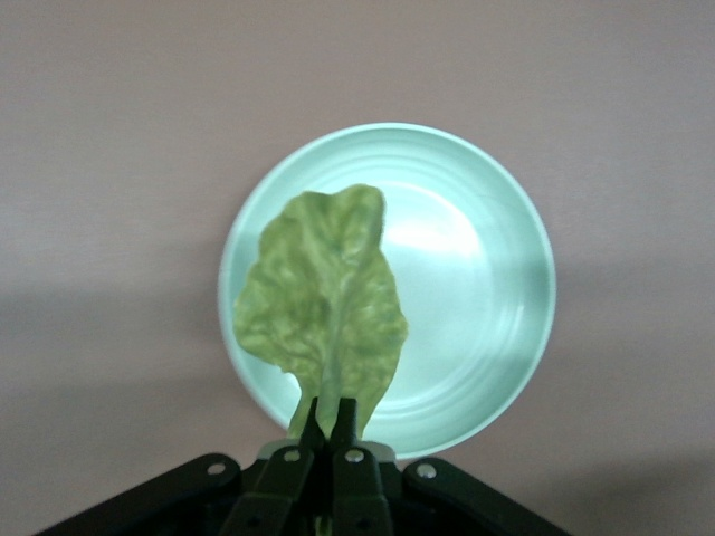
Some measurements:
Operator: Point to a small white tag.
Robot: I can't tell, because I don't see any small white tag.
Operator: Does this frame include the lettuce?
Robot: yes
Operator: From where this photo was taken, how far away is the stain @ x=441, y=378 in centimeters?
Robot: I can't see the stain here.
